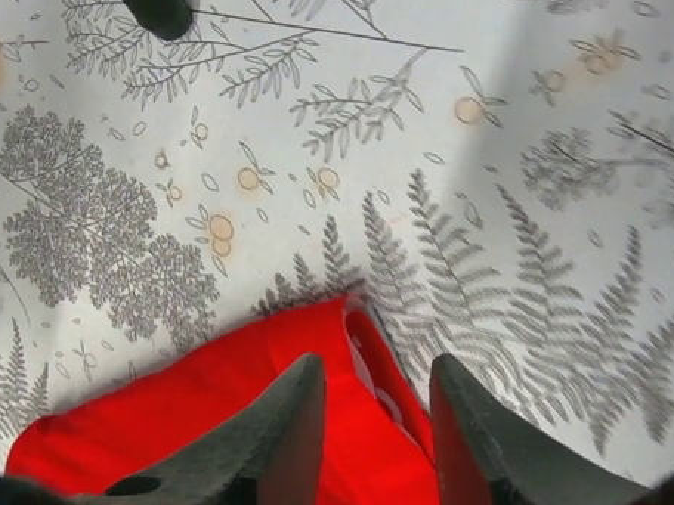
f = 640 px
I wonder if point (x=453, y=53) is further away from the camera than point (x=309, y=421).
yes

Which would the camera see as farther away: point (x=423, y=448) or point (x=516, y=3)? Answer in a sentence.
As for point (x=423, y=448) and point (x=516, y=3), the farther away is point (x=423, y=448).

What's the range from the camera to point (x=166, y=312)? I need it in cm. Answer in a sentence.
The range from the camera to point (x=166, y=312) is 28.0 centimeters.

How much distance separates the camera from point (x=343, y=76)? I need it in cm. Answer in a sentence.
Point (x=343, y=76) is at a depth of 22.2 centimeters.

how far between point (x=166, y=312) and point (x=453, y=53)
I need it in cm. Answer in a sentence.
The straight-line distance between point (x=166, y=312) and point (x=453, y=53) is 16.0 centimeters.

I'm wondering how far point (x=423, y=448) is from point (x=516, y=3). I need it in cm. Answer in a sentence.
The distance separating point (x=516, y=3) and point (x=423, y=448) is roughly 15.3 centimeters.

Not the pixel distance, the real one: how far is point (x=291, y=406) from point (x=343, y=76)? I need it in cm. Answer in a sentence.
The real-world distance between point (x=291, y=406) and point (x=343, y=76) is approximately 14.5 centimeters.

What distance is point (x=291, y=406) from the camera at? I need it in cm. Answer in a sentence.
Point (x=291, y=406) appears at a camera distance of 10.6 centimeters.

